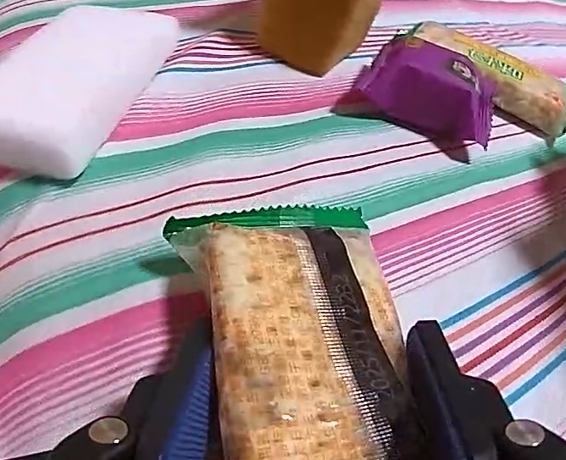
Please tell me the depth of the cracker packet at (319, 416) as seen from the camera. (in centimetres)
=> ~9.8 centimeters
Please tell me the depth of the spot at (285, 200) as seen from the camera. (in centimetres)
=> ~17.5 centimeters
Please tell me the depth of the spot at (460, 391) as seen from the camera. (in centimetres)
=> ~8.7 centimeters
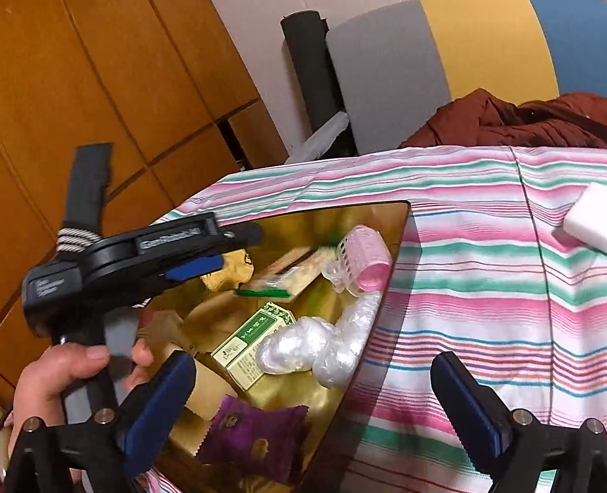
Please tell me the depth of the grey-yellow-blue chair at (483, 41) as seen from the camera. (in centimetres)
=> ~61.8 centimeters
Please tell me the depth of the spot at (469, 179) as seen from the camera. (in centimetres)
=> ~32.8 centimeters
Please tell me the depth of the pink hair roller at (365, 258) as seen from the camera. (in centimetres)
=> ~24.4 centimeters
